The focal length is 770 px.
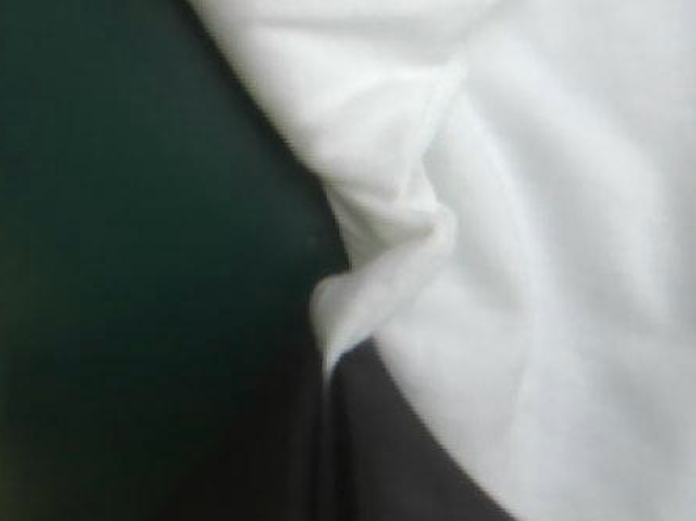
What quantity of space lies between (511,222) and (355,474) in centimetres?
6.8

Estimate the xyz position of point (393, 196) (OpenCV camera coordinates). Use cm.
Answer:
(0.8, -1.1, 13.1)

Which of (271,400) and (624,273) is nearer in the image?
(271,400)

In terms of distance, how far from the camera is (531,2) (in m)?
0.138

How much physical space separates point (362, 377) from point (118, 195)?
0.200ft

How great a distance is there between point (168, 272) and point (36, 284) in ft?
0.075

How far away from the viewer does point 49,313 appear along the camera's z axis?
13.7 centimetres

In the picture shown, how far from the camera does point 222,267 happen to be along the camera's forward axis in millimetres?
140

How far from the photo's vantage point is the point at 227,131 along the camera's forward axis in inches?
5.45

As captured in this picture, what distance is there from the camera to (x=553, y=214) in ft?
0.460

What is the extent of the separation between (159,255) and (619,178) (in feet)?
0.275

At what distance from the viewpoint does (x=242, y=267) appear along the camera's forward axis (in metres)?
0.141

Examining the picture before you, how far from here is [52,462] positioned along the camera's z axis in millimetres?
140

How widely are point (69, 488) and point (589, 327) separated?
96 millimetres

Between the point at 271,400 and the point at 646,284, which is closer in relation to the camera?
the point at 271,400

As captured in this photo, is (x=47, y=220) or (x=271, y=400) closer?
(x=271, y=400)

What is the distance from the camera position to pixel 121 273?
5.44 inches

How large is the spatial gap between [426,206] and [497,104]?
23mm

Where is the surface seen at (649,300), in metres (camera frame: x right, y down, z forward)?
(0.054, 0.007, 0.142)

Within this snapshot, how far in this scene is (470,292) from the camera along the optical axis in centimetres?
13.5

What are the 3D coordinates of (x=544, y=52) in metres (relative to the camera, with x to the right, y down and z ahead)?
(0.035, -0.038, 0.139)
